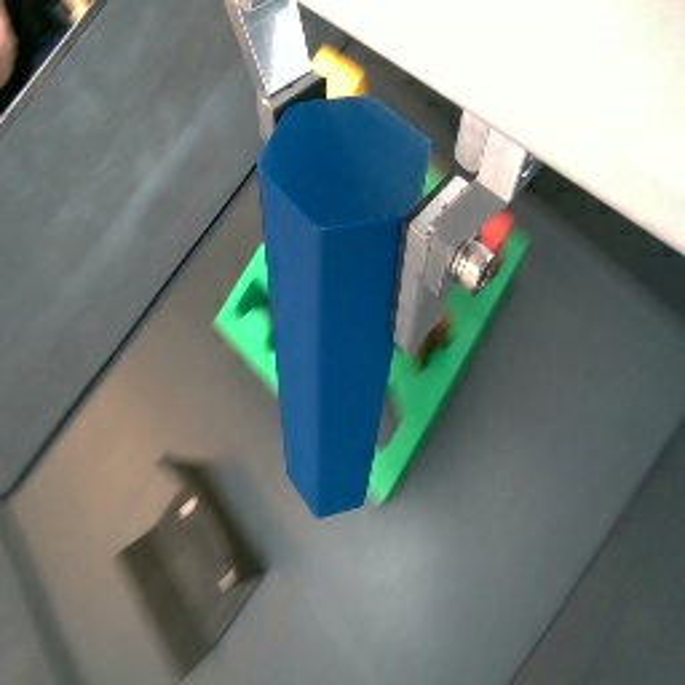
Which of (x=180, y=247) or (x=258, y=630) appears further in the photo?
(x=180, y=247)

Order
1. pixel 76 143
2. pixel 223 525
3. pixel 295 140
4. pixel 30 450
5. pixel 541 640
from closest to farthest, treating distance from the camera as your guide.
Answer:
pixel 295 140
pixel 541 640
pixel 223 525
pixel 76 143
pixel 30 450

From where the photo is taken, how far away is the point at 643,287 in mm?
403

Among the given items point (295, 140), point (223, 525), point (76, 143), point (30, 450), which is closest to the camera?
point (295, 140)

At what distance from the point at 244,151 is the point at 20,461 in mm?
407

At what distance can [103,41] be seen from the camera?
1.533ft

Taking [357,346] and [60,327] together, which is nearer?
[357,346]

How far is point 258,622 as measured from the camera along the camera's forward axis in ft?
1.39

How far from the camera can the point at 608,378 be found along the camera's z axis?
399mm

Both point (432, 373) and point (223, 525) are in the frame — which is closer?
point (432, 373)

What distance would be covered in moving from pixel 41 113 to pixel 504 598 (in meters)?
0.61

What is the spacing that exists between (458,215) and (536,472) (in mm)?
358

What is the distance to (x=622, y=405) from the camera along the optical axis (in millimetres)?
391

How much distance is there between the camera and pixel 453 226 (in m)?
0.10

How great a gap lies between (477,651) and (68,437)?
50.4 centimetres

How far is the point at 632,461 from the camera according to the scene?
37.9 cm

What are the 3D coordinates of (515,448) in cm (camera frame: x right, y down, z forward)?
(17.5, 7.7, 40.5)

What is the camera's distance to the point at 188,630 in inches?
16.54

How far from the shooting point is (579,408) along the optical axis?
0.40 metres

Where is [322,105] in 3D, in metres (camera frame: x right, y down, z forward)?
(-0.004, -0.055, 0.130)

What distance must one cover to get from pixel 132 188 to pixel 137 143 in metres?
0.04

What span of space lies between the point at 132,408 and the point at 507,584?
0.44 metres

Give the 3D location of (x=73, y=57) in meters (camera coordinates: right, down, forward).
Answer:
(-0.292, -0.239, 0.462)
